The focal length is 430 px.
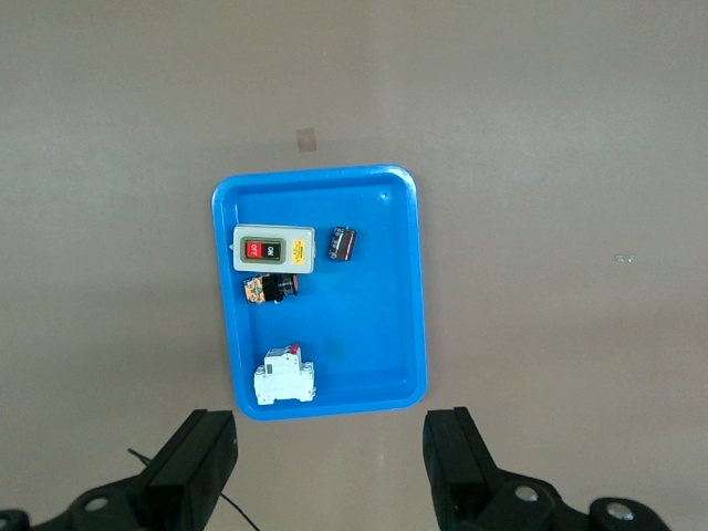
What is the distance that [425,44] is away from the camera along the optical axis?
556mm

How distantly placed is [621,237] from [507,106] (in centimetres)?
24.7

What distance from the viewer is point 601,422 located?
2.114 ft

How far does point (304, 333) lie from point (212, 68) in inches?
14.64

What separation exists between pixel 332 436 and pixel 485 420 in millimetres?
228

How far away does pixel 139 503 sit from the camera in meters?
0.140

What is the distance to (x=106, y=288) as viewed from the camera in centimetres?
58.4

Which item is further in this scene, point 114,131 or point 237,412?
point 237,412

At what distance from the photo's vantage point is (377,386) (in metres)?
0.616

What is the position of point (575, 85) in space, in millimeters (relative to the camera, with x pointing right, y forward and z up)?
(293, 571, 248)

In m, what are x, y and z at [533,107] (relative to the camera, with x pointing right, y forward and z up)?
(0.237, 0.573, 0.219)

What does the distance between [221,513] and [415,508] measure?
0.293 metres

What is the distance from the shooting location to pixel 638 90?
575mm

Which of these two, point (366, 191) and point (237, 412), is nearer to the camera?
point (366, 191)

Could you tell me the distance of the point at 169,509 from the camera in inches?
5.79

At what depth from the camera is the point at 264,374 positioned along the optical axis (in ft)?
1.870

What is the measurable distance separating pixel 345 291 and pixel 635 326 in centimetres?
42.9

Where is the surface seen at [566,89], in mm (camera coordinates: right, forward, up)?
(281, 571, 244)

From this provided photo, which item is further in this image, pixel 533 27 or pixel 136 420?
pixel 136 420

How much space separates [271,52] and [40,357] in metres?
0.525

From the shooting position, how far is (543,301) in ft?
2.010
